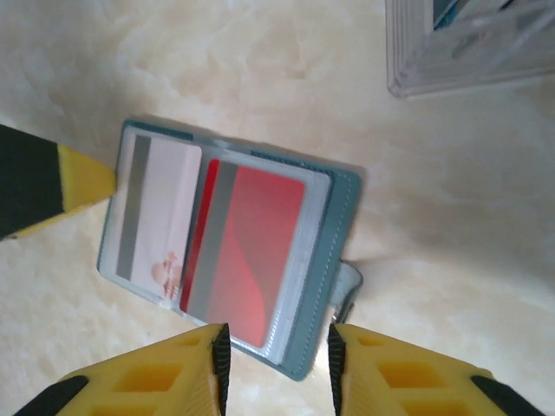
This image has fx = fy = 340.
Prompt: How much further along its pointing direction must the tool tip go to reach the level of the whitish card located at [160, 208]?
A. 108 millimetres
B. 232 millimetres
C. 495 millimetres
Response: A

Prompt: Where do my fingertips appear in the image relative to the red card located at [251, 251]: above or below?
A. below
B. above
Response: A

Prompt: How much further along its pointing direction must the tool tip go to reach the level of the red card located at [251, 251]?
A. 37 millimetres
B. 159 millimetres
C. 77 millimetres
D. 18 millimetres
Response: C

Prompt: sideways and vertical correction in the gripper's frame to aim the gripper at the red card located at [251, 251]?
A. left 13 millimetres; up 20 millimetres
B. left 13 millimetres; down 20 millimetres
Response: B

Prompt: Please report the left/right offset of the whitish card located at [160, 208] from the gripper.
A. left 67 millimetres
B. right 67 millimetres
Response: A

